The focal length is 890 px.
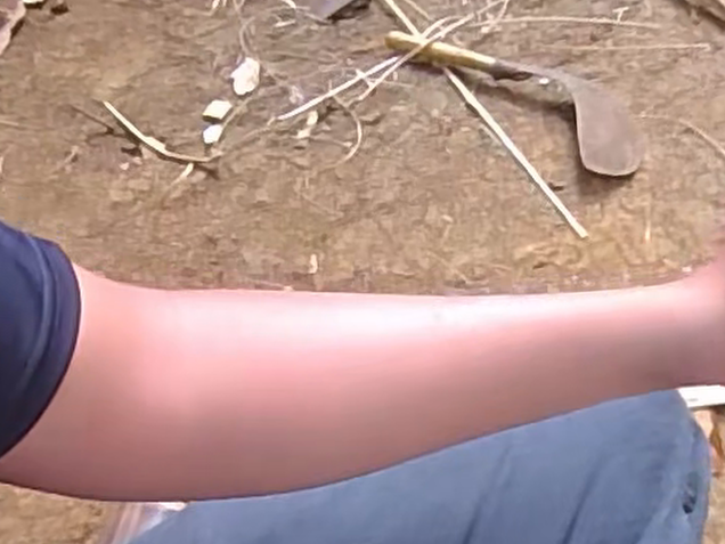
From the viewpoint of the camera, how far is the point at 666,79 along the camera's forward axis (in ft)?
3.77

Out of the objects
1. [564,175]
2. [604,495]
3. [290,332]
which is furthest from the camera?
[564,175]

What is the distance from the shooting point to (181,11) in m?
1.35

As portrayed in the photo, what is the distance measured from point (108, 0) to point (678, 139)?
2.951 feet

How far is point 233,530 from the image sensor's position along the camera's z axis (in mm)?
516

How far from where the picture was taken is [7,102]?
47.54 inches

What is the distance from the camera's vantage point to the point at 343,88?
1.17 meters

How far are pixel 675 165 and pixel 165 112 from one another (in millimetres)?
653

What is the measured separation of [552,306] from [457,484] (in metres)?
0.15

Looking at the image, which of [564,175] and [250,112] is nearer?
[564,175]

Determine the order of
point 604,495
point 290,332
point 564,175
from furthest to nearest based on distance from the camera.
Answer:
point 564,175, point 604,495, point 290,332

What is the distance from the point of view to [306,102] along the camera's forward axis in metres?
1.16

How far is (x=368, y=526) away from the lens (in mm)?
504

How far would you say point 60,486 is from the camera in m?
0.39

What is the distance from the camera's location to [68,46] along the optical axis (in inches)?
51.24

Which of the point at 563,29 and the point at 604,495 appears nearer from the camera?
the point at 604,495

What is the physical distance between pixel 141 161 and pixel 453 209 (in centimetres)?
40.4

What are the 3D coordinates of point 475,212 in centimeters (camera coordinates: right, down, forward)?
(13.0, -6.9, 101.5)

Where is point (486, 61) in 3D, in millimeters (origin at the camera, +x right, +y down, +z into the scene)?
(167, -286, 1188)

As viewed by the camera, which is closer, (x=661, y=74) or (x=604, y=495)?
(x=604, y=495)

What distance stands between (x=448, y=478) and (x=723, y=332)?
18.6 cm

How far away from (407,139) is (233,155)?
22.0 centimetres

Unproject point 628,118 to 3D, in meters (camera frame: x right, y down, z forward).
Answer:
(0.333, -0.193, 1.101)
